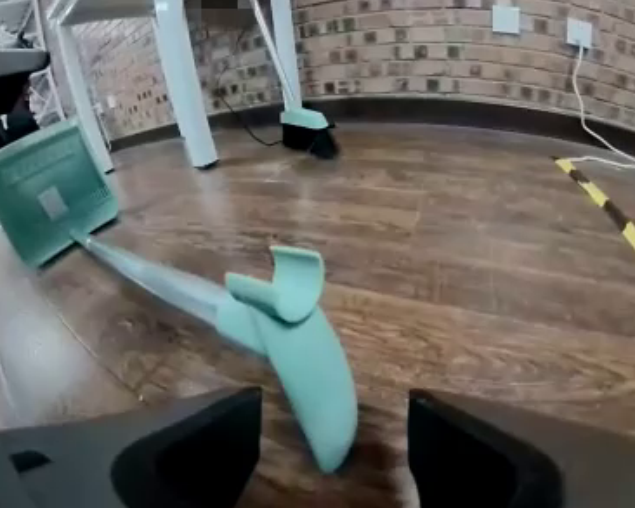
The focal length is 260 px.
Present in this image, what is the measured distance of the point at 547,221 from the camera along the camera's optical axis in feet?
0.870

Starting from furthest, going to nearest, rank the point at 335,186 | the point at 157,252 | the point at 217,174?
the point at 217,174, the point at 335,186, the point at 157,252

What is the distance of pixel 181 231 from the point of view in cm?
36.1

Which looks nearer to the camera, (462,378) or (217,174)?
(462,378)

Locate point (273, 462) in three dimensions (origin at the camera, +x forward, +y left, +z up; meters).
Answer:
(0.119, 0.026, -0.113)

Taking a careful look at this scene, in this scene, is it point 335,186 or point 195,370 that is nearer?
point 195,370

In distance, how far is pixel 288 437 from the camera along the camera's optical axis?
12.9 cm

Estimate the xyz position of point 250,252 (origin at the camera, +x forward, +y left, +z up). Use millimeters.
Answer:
(290, 75, 2)

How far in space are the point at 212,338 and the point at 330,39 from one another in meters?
1.047

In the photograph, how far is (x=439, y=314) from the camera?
184mm

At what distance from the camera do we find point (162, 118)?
53.48 inches

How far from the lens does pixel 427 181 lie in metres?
0.398

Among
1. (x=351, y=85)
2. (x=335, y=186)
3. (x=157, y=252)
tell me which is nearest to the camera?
(x=157, y=252)

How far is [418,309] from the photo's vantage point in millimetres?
192

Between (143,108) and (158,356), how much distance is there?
1.843 metres

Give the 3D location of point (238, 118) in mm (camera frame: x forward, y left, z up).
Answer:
(1128, 375, 633)

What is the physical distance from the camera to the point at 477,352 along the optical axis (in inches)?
5.97

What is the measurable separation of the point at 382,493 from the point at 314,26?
46.44 inches

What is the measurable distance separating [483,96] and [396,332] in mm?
912

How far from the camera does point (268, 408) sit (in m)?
0.146

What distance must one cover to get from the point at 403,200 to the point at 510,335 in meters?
0.238

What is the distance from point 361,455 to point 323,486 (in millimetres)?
26

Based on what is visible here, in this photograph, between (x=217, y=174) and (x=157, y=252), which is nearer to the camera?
(x=157, y=252)
